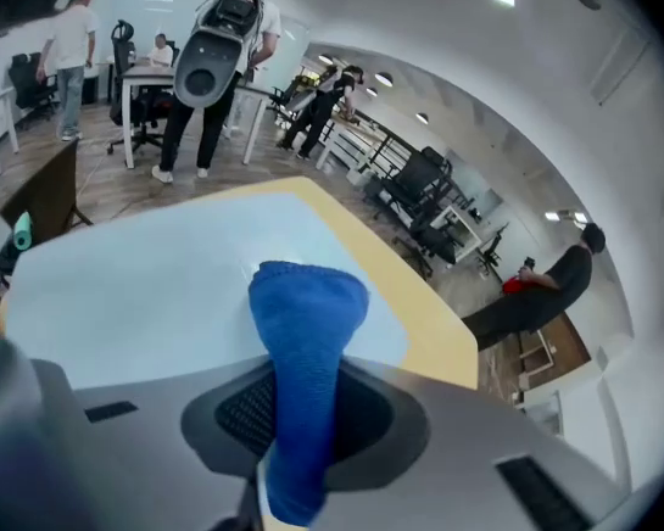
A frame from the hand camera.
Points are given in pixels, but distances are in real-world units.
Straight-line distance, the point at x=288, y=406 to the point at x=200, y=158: 6.2 feet.
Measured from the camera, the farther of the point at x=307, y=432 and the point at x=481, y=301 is the point at x=481, y=301.
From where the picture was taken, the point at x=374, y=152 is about 9.9 feet away.
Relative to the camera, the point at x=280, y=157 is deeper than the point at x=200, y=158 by 3.5 feet.
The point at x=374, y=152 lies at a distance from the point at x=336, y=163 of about 2.4 feet.
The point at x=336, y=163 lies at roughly 10.7 feet from the camera.
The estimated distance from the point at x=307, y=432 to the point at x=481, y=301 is 14.4 feet.
